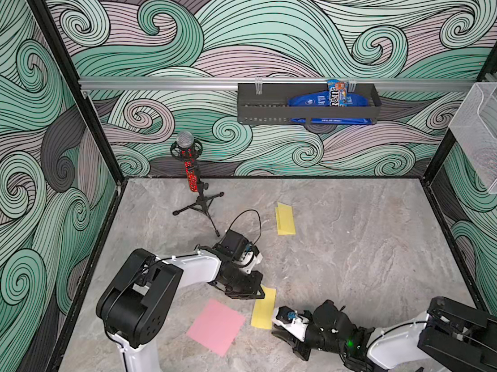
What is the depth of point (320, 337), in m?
0.734
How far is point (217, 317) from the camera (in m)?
0.902
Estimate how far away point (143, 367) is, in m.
0.567
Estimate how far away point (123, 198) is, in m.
1.179
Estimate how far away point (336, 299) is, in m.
0.925
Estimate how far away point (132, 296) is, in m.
0.517
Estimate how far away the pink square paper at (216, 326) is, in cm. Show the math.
Opposite edges: (197, 314), (236, 337)
Physical span ≈ 12.4 cm
Apparent span = √((236 - 197)² + (337 - 314)²) = 45 px
Focal length ≈ 330 px
Distance from the camera = focal length · physical span / apparent span = 330 · 12.4 / 45 = 90.9 cm
